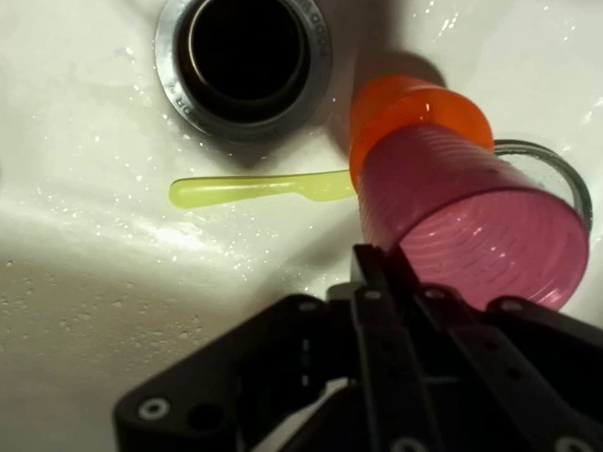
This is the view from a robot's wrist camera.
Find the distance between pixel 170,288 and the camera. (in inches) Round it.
14 inches
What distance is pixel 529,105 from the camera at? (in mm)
321 millimeters
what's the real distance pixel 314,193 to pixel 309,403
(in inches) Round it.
9 inches
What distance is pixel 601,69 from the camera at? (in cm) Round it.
31 centimeters
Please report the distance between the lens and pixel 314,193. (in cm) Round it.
35 centimeters
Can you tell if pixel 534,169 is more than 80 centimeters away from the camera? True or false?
False
